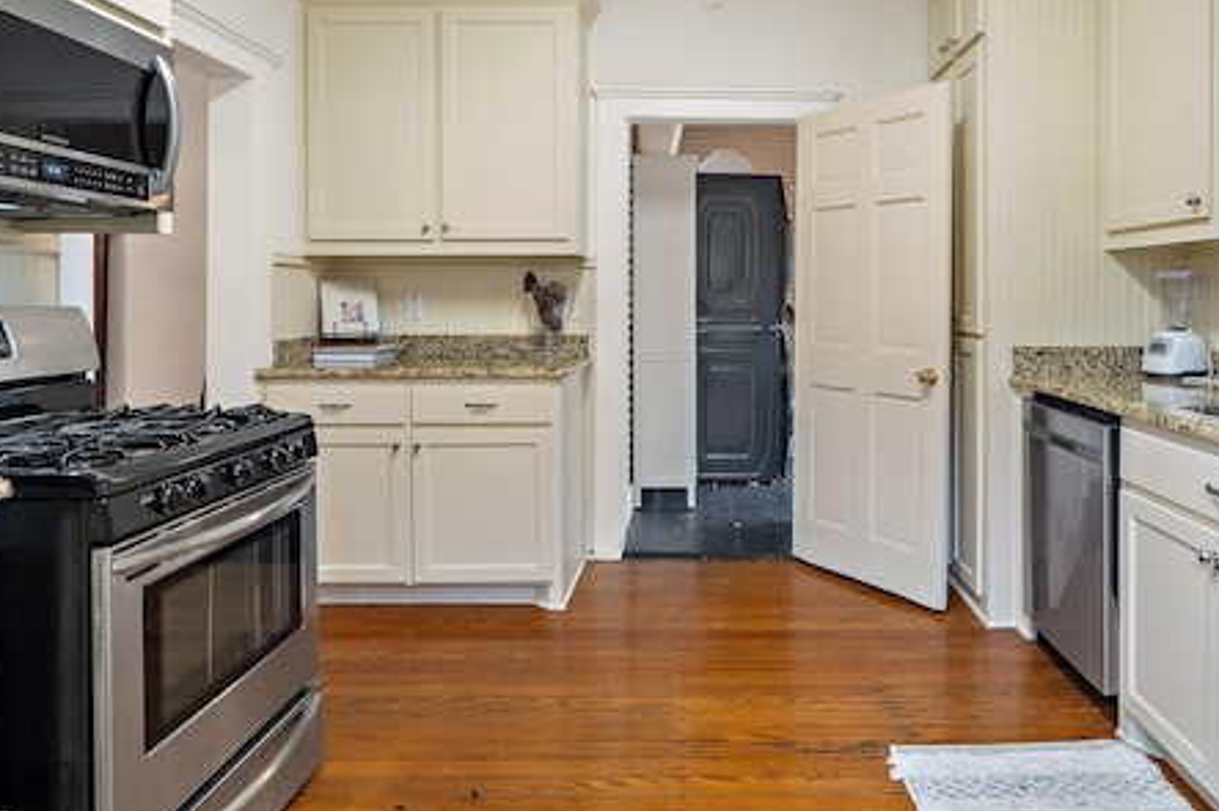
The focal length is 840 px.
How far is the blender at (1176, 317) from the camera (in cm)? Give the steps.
Edge pixels: (1176, 269), (1176, 379)
Real size ≈ 35.8 cm
Apparent size = 379 - 269 = 110 px
Depth = focal length × real size / apparent size = 840 × 35.8 / 110 = 273.4 cm
